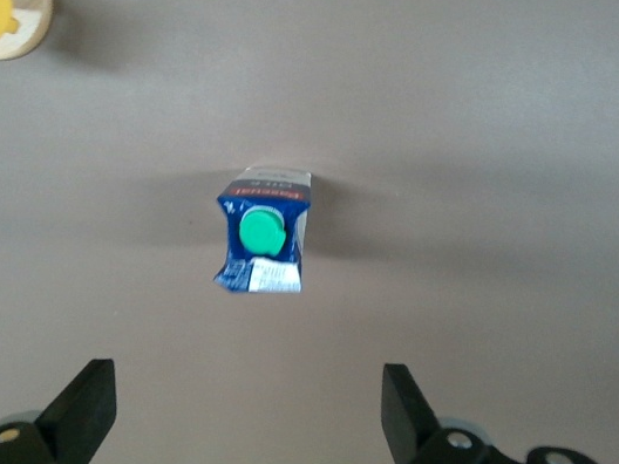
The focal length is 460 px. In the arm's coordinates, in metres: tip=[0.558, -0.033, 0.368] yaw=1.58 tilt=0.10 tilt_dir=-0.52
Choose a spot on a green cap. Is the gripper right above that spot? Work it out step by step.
Green cap: at (263, 226)
Going straight down, the gripper lands at: (276, 259)
Error right in the image ~ -0.009 m
Error up in the image ~ 0.025 m
Image right, in the arm's axes = (cos(yaw), sin(yaw)) = (cos(1.58), sin(1.58)) = (-0.009, 1.000)
Image up, in the arm's axes = (-sin(yaw), cos(yaw)) = (-1.000, -0.009)
Move = error right * image right + error up * image up = -0.009 * (-0.009, 1.000) + 0.025 * (-1.000, -0.009) = (-0.025, -0.009) m
Target = tip + move = (0.558, -0.033) + (-0.025, -0.009) = (0.533, -0.042) m
Distance to move = sqrt((-0.025)**2 + (-0.009)**2) = 0.027 m
Lined up (within 0.02 m)? 0.027 >= 0.02, so no
